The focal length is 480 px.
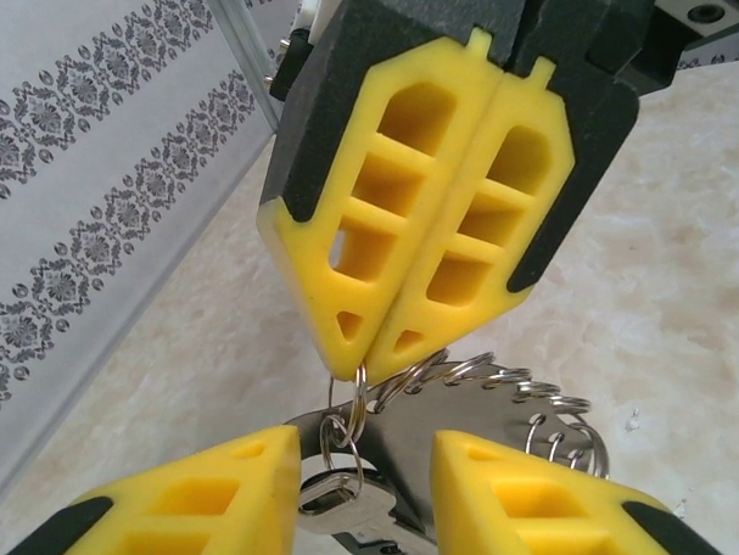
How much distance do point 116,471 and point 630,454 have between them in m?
0.39

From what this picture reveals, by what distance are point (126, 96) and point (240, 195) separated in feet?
0.60

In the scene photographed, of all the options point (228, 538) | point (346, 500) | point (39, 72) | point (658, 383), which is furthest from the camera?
point (39, 72)

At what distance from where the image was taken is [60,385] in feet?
1.63

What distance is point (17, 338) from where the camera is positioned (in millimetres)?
462

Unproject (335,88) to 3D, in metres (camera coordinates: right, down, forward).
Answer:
(-0.005, -0.027, 0.069)

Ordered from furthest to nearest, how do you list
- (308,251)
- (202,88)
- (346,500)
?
(202,88) > (346,500) > (308,251)

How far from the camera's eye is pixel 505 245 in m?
0.09

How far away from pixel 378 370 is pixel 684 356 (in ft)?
0.98

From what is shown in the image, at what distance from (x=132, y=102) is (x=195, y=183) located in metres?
0.13

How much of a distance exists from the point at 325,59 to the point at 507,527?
6.7 cm

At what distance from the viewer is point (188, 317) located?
0.51m

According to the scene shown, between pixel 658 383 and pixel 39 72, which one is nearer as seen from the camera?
pixel 658 383

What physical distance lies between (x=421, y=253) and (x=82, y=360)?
551 millimetres

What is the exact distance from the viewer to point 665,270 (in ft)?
1.17

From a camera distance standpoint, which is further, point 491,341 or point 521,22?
point 491,341

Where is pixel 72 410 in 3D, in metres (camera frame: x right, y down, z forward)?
(-0.293, 0.132, 0.463)

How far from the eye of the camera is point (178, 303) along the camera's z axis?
53.2 centimetres

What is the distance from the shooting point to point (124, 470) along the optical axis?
39.1 cm

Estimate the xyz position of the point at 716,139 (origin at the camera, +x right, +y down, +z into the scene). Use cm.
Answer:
(31.7, -12.6, 43.7)

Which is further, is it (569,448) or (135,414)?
(135,414)

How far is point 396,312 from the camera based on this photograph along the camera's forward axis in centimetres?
8.7

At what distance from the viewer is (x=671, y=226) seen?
385 millimetres
